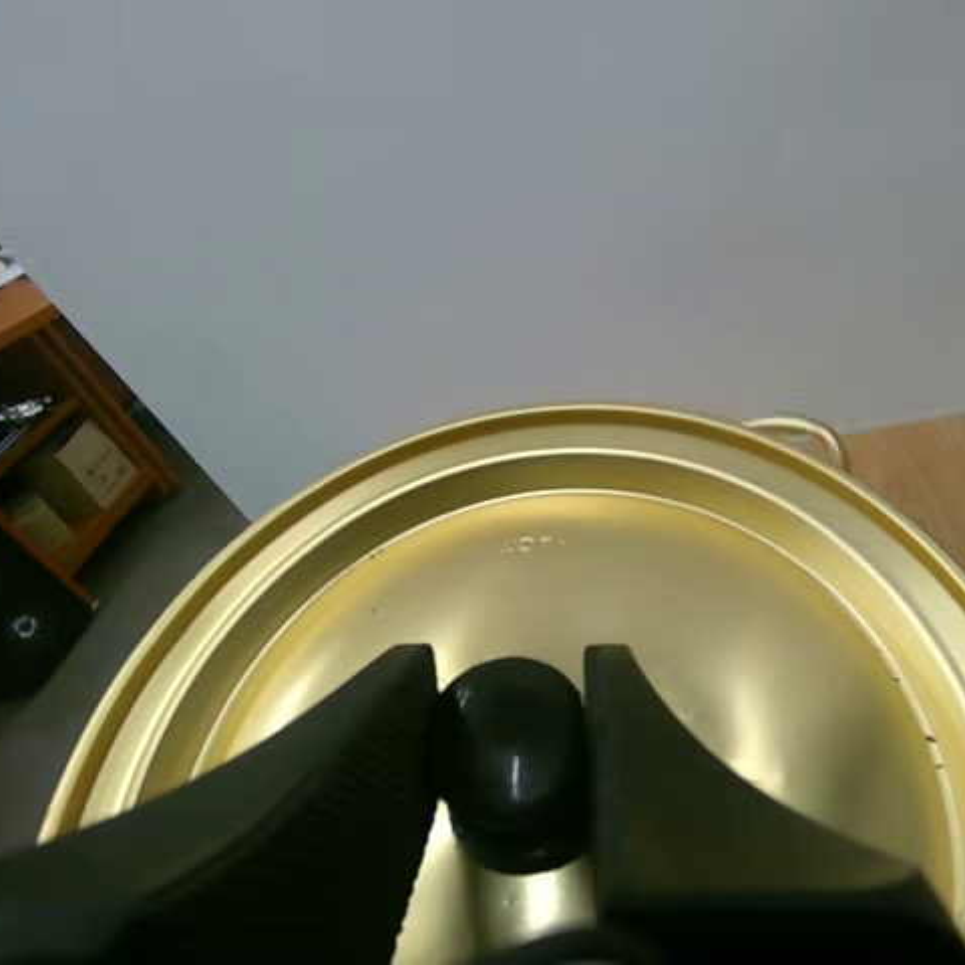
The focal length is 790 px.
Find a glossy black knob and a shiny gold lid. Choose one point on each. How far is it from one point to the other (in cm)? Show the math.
Glossy black knob: pixel (515, 754), depth ≈ 10.6 cm
Shiny gold lid: pixel (740, 604), depth ≈ 15.8 cm
Gap in the image plane ≈ 4.2 cm
Depth gap = 15.8 − 10.6 = 5.2 cm
Total distance = √(gap in the image plane² + depth gap²) = √(4.2² + 5.2²) = 6.7 cm
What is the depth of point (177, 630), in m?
0.158
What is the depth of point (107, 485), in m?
2.256
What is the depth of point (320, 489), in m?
0.173
